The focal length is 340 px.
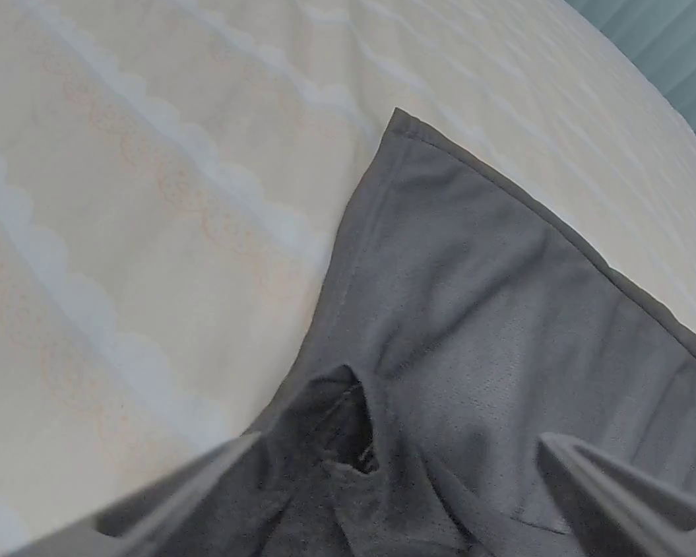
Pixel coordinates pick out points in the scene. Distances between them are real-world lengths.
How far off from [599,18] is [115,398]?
169.1 centimetres

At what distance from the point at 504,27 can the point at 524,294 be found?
0.397 metres

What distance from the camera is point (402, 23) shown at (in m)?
0.253

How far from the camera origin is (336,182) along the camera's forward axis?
0.159 meters

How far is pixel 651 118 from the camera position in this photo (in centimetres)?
48.8

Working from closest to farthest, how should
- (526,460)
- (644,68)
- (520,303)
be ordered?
(526,460)
(520,303)
(644,68)

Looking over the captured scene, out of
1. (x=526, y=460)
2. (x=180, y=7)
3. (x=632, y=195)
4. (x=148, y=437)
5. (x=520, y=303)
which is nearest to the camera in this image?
(x=148, y=437)

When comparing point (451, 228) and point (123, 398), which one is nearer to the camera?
point (123, 398)

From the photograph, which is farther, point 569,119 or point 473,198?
point 569,119

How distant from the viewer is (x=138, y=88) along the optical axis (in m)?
0.148

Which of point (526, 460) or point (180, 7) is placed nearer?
point (526, 460)

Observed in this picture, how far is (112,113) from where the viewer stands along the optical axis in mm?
139

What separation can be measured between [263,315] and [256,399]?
30mm

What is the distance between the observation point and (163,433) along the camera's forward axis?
0.329ft

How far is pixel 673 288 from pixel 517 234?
0.228 metres

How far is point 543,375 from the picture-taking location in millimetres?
148

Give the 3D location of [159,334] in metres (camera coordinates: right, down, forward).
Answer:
(-0.066, 0.019, 0.112)

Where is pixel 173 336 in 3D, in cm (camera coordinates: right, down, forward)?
(-6.1, 2.0, 11.4)

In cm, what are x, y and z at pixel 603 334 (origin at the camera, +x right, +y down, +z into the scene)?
(15.5, 3.6, 17.3)

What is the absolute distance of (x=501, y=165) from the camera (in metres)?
0.209

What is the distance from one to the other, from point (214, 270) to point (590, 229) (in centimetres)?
25.4

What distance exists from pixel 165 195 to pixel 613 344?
25.5 cm

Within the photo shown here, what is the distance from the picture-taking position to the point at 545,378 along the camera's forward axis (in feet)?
0.482
